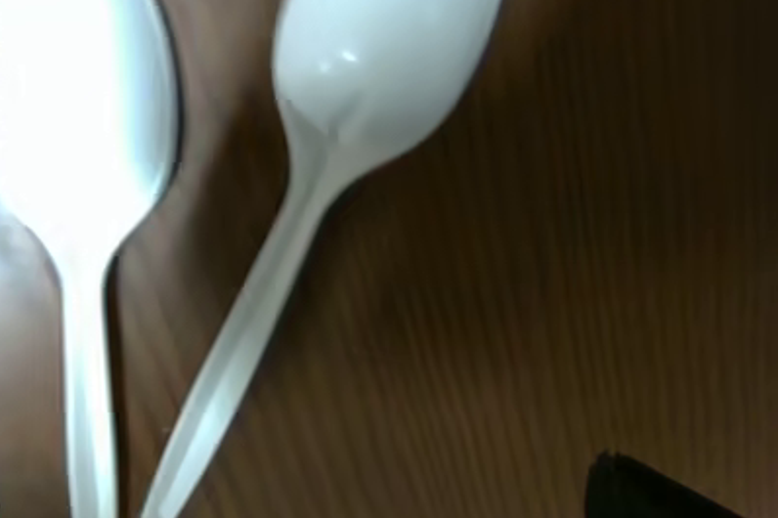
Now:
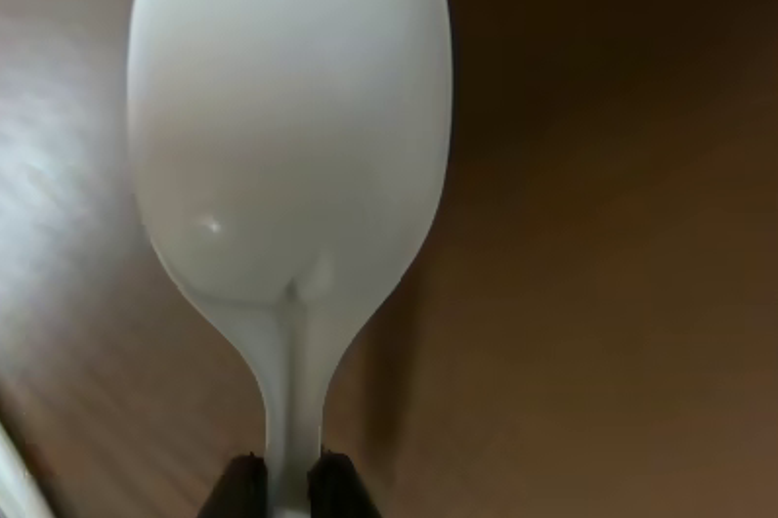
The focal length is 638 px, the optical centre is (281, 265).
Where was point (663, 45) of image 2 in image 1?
[760, 356]
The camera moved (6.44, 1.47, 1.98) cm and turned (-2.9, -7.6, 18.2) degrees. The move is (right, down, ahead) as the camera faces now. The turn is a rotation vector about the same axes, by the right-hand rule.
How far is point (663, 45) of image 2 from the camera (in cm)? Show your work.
In image 1: (760, 356)
Lens distortion: small
Corrected for the turn = (760, 356) rotated by (2.9, 7.6, -18.2) degrees = (907, 146)
Disparity in x = 907 - 663 = 244 px
Pixels from centre = 907 - 281 = 626 px
Depth = (focal length * move right - pixels from centre * move ahead) / disparity = (638 * 6.44 - 626 * 1.98) / 244 = (4108.72 - 1239.48) / 244 = 2869.24 / 244 = 11.8 cm
